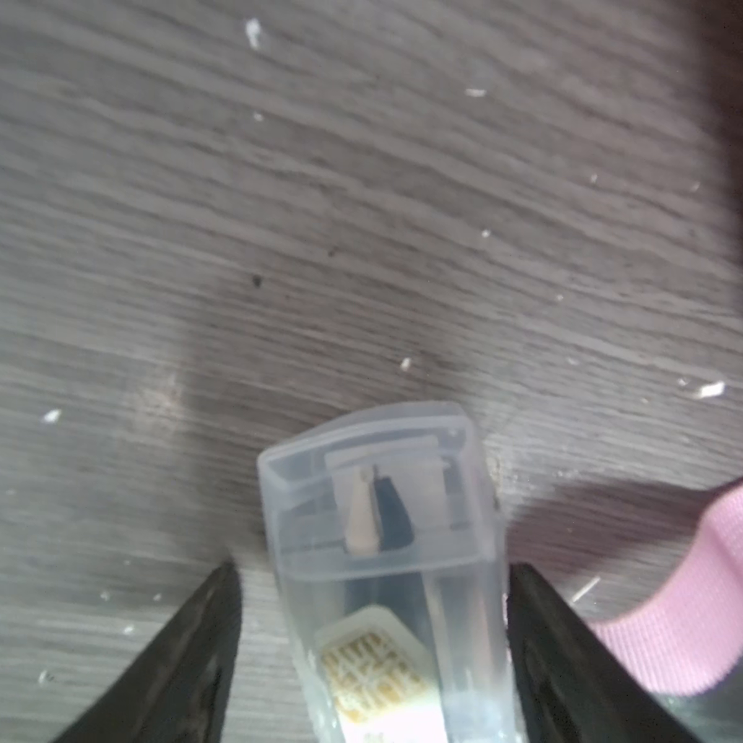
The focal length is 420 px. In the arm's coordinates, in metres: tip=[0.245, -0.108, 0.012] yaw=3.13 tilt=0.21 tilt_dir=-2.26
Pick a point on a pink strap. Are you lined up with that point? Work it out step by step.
Pink strap: at (740, 543)
Going straight down, the gripper lands at: (362, 597)
Offset right in the image ≈ 0.093 m
Offset up in the image ≈ 0.005 m
Image right, in the arm's axes = (cos(yaw), sin(yaw)) = (cos(3.13), sin(3.13)) = (-1.000, 0.012)
Image up, in the arm's axes = (-sin(yaw), cos(yaw)) = (-0.012, -1.000)
Move = offset right · image right + offset up · image up = 0.093 · (-1.000, 0.012) + 0.005 · (-0.012, -1.000) = (-0.093, -0.004) m
New position = tip + move = (0.245, -0.108) + (-0.093, -0.004) = (0.152, -0.112) m
Length of the move = √((-0.093)² + (-0.004)²) = 0.093 m
Lined up (within 0.02 m)? 0.093 ≥ 0.02, so no
